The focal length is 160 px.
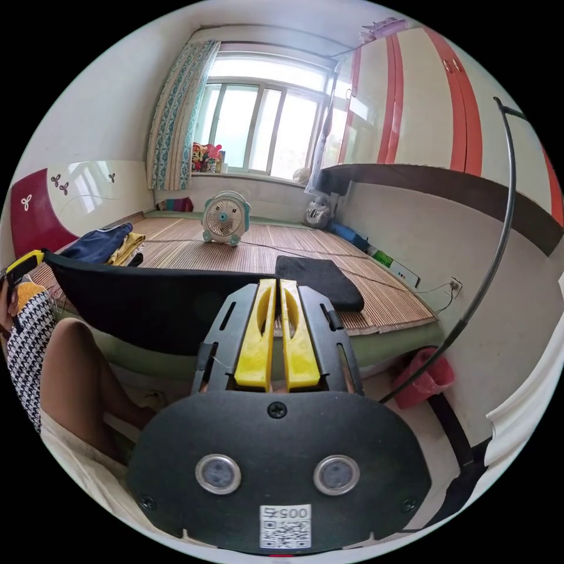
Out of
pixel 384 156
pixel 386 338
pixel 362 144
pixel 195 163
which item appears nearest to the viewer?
pixel 386 338

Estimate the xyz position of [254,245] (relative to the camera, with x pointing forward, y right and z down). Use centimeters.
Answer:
(104.3, -19.3, -25.6)

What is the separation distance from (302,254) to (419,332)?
80.9 cm

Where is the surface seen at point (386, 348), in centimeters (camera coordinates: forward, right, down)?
(54.6, 40.3, 24.9)

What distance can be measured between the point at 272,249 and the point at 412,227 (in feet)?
3.711

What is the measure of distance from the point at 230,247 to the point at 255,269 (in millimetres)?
320

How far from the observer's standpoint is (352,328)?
1.773 ft

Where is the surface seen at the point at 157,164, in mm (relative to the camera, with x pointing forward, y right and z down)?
(1255, -1477, -1407)

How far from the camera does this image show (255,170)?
1880 mm

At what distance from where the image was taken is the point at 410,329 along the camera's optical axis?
1.949 feet

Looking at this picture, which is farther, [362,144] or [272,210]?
[272,210]

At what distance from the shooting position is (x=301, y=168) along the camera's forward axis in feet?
6.027

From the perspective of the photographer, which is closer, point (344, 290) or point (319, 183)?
point (344, 290)

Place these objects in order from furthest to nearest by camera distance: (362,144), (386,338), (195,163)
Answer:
(195,163) → (362,144) → (386,338)

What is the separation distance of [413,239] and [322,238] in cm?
82.2

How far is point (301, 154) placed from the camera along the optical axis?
1.902m

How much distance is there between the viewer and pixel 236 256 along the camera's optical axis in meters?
0.871

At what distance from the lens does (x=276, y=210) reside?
1.973m

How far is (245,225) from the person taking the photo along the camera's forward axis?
3.130 feet

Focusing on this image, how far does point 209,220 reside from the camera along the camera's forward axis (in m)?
0.927

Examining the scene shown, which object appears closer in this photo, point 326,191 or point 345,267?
point 345,267

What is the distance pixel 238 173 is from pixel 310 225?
1091 mm

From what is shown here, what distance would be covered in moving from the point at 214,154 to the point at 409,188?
6.978 ft
